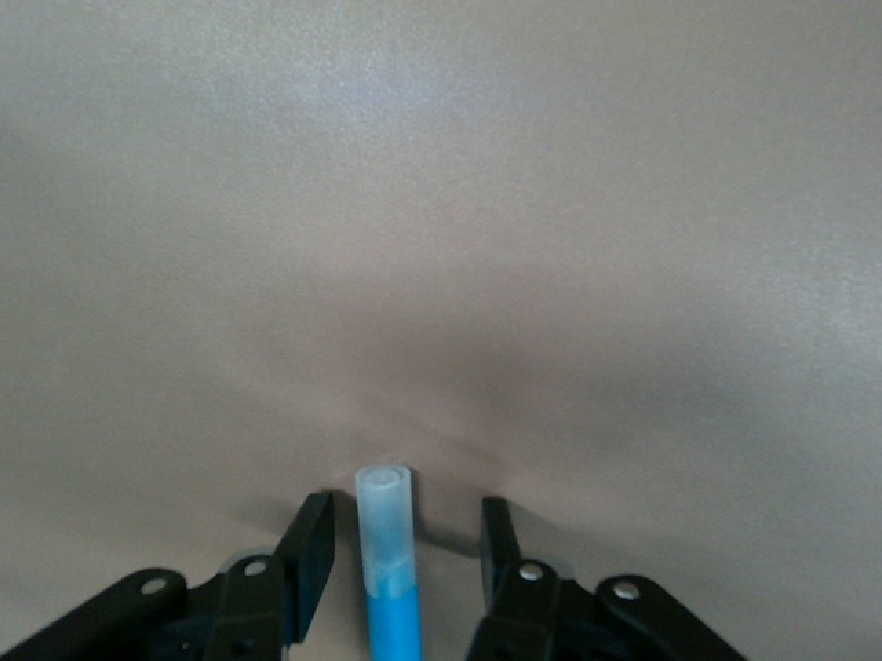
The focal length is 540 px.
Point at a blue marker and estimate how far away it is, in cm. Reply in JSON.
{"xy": [387, 579], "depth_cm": 15.0}
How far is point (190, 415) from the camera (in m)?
0.156
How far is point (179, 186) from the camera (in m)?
0.144
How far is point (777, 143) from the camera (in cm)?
12.9
